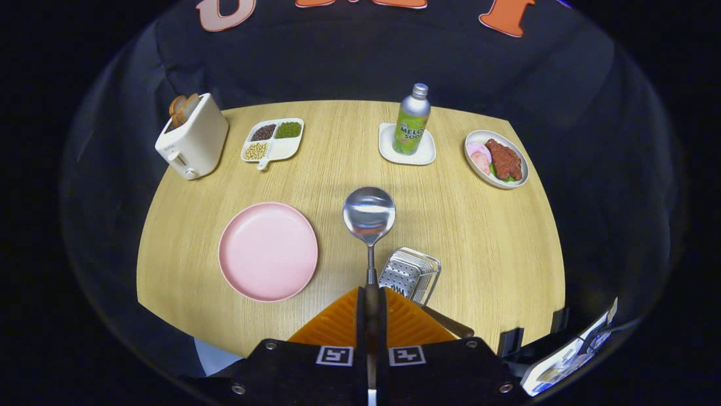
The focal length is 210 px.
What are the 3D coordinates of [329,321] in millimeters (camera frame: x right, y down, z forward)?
(-17, 70, 95)

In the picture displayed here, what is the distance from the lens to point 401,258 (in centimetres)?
34.5

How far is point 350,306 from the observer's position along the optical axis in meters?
0.11

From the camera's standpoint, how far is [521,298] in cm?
30.6

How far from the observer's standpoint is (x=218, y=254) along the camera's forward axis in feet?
1.08

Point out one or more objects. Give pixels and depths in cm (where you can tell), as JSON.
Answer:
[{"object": "wire holder", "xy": [409, 275]}, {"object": "pink plate", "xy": [268, 252], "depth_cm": 36.5}, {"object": "spoon", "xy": [370, 216], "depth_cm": 17.3}, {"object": "worktop", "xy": [458, 221], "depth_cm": 39.8}]

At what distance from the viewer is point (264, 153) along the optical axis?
478 millimetres

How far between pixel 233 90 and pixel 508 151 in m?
1.00

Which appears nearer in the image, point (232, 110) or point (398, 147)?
point (398, 147)

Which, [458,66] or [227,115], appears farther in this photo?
[227,115]

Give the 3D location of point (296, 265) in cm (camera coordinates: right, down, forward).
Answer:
(-11.4, 12.5, 35.3)

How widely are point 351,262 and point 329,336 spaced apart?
11.41 inches

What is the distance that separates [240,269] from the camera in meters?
0.34

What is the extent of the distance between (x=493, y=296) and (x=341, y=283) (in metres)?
0.29

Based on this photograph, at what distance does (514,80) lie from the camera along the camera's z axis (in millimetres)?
448

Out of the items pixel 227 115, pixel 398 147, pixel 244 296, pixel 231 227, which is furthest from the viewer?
pixel 227 115

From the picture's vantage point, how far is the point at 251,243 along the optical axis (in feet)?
1.21

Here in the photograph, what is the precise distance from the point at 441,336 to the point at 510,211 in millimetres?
450
